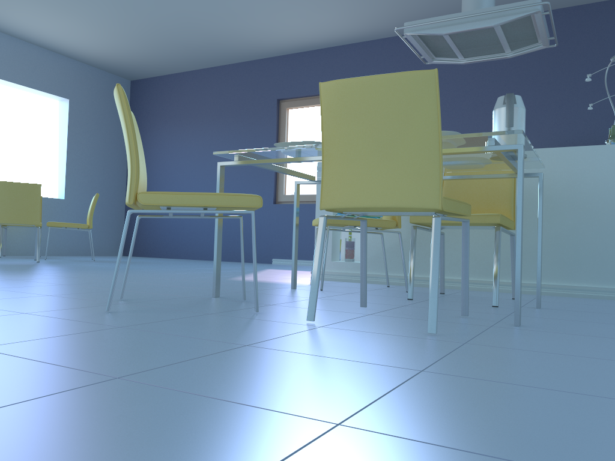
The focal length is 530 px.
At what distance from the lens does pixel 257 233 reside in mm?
6436

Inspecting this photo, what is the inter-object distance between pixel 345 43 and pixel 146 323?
517 centimetres

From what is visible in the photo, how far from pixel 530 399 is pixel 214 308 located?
47.1 inches

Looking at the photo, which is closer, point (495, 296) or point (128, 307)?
point (128, 307)

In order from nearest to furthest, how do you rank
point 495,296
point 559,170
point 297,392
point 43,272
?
point 297,392
point 495,296
point 559,170
point 43,272

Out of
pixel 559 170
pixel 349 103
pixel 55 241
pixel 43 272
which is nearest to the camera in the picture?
pixel 349 103

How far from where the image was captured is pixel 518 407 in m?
0.76

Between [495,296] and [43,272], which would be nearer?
[495,296]

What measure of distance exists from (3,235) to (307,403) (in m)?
6.29

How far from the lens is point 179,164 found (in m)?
7.09

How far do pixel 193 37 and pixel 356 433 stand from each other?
5.95 meters

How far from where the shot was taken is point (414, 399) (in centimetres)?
78

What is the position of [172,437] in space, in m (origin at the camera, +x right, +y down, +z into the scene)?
(-0.15, 0.23, 0.60)

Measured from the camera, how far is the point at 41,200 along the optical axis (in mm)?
6067

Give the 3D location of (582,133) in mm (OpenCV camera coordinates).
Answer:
(2476, -872, 4789)

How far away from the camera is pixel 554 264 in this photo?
2854 mm

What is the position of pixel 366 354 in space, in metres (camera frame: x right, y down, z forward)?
(0.12, 0.26, 1.10)

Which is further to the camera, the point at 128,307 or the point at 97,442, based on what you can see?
the point at 128,307

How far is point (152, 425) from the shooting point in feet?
2.07

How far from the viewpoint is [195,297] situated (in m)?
2.14

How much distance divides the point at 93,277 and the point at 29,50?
174 inches

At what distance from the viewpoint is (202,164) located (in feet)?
22.6

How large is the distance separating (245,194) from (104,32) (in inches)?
199
